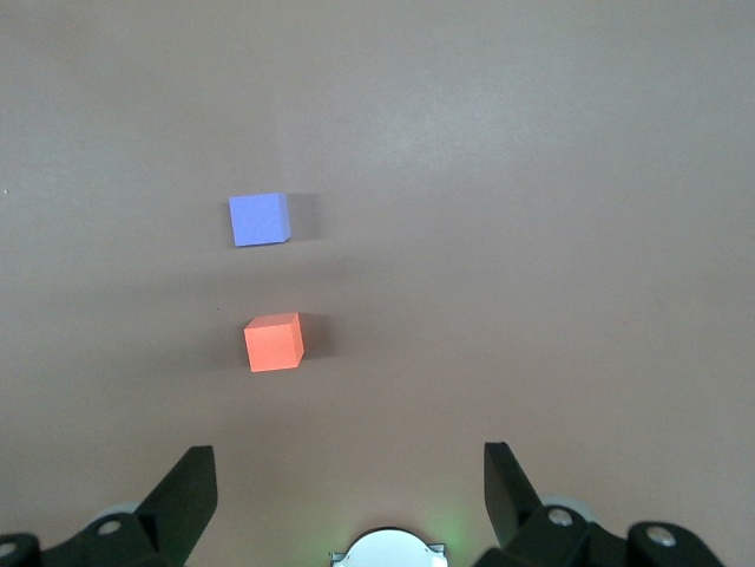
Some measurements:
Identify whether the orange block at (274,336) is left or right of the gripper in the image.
left
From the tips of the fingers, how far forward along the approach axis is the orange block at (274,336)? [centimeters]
~42.3 centimeters
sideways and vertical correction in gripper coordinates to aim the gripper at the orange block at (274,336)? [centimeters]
left by 12.2 centimeters, then down by 5.5 centimeters
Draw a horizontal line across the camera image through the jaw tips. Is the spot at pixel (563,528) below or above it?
below
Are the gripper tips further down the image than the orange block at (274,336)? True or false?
true
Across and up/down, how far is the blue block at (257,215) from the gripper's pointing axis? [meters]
left by 0.135 meters, then up by 0.098 meters
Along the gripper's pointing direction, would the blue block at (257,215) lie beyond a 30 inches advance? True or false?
false
